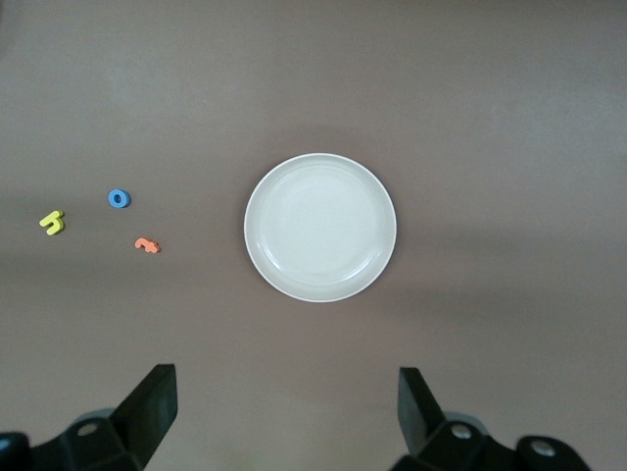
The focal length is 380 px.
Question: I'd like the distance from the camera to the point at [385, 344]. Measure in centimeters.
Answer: 55.4 centimeters

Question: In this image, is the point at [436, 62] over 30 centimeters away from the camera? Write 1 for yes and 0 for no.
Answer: 1

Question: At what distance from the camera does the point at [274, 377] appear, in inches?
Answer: 22.5 inches

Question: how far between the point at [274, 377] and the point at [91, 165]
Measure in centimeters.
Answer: 39.7 centimeters

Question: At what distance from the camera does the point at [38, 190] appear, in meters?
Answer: 0.518 meters

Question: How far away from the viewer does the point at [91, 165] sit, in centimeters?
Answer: 50.8 centimeters

